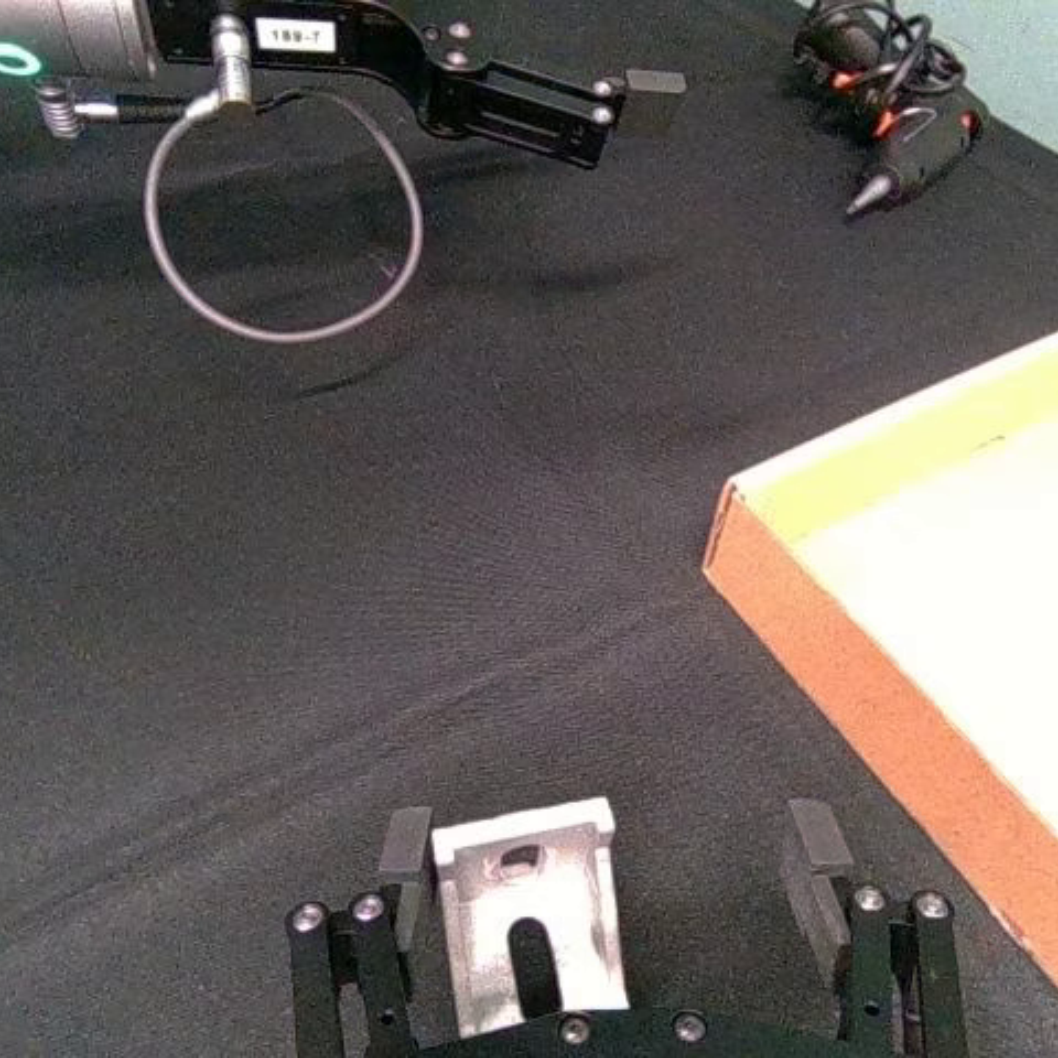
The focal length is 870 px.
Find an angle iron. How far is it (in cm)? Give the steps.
Position in the image: (521, 909)
Endpoints: (444, 932), (616, 903)
Size in the image = sqrt((616 - 444)**2 + (932 - 903)**2) = 174 px
True size ~ 3.6 cm
Depth = focal length * true size / size in the image = 870 * 3.6 / 174 = 18.0 cm
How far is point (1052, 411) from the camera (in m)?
0.313
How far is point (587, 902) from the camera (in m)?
0.188
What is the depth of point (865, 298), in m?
0.355
